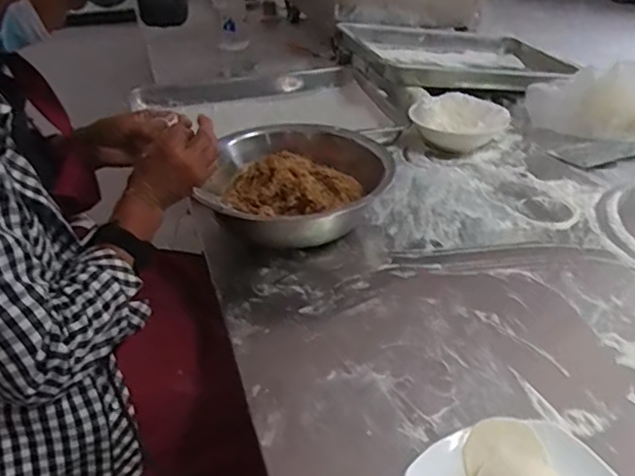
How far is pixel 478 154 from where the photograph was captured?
1.004m

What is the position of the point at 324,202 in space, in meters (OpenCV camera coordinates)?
(0.010, -0.050, 0.809)

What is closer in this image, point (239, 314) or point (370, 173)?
point (239, 314)

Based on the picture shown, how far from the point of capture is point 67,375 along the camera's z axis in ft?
1.795

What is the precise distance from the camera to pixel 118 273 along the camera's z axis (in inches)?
23.95

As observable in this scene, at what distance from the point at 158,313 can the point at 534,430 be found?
1.638 feet

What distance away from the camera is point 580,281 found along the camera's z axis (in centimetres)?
71.1

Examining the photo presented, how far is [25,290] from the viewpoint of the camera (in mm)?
511

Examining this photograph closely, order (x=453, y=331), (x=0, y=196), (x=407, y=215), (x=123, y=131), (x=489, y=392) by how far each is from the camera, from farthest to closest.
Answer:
1. (x=407, y=215)
2. (x=123, y=131)
3. (x=453, y=331)
4. (x=489, y=392)
5. (x=0, y=196)

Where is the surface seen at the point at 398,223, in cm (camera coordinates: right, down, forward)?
(11.3, -2.0, 81.9)

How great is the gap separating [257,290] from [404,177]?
0.344 metres

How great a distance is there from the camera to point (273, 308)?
688 millimetres

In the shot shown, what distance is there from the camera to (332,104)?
1.262m

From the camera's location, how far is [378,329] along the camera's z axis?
0.650m

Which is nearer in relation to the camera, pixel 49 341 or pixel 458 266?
pixel 49 341

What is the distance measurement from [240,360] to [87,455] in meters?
0.188

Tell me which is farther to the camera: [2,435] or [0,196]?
[2,435]

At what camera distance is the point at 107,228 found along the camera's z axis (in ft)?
2.106

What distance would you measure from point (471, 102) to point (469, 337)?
22.24 inches

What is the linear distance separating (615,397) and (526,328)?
0.382 ft

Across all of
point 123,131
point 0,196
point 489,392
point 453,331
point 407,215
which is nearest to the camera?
point 0,196

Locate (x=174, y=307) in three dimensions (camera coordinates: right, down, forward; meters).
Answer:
(-0.194, 0.095, 0.808)

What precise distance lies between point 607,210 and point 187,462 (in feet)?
2.191
